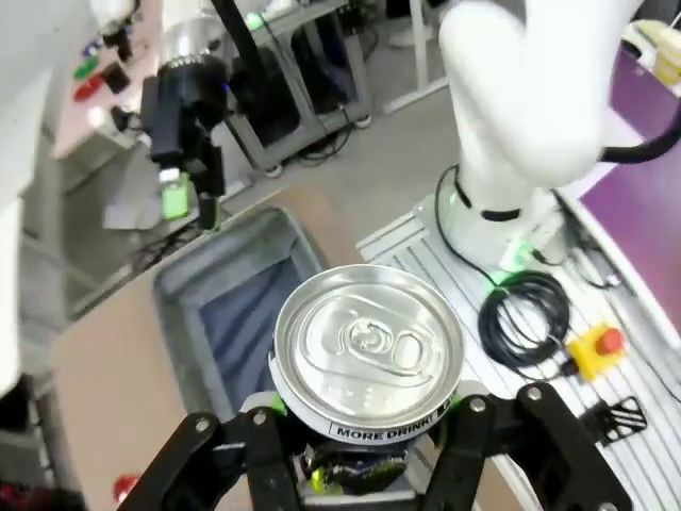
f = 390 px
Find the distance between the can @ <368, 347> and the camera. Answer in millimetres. 109 millimetres, roughly.
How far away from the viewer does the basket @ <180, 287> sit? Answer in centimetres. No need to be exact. About 52 centimetres from the camera.
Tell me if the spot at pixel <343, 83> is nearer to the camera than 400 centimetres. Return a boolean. true
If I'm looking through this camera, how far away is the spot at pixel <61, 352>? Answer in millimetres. 570 millimetres, roughly.
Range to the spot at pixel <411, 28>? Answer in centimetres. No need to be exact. Looks like 210 centimetres.
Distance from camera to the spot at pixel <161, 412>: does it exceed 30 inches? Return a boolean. false
